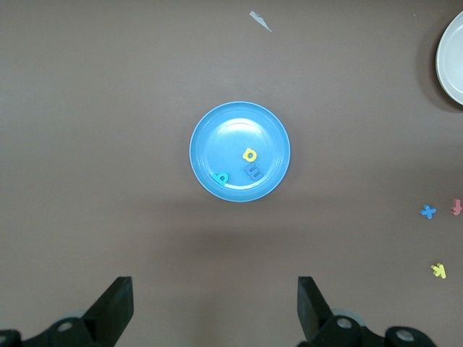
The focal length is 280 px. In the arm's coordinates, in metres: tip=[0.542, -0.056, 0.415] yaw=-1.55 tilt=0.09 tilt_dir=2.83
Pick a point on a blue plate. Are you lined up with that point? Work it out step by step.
Blue plate: pixel (240, 151)
Spot straight below the gripper: (234, 172)
Error right in the picture ≈ 0.013 m
Error up in the picture ≈ 0.043 m
Picture right, in the arm's axes = (cos(yaw), sin(yaw)) = (cos(-1.55), sin(-1.55)) = (0.021, -1.000)
Picture up, in the arm's axes = (-sin(yaw), cos(yaw)) = (1.000, 0.021)
Move = error right · picture right + error up · picture up = 0.013 · (0.021, -1.000) + 0.043 · (1.000, 0.021) = (0.043, -0.012) m
Target = tip + move = (0.542, -0.056) + (0.043, -0.012) = (0.585, -0.068) m
Distance to move = √(0.043² + (-0.012)²) = 0.045 m
Lined up (within 0.02 m)? 0.045 ≥ 0.02, so no
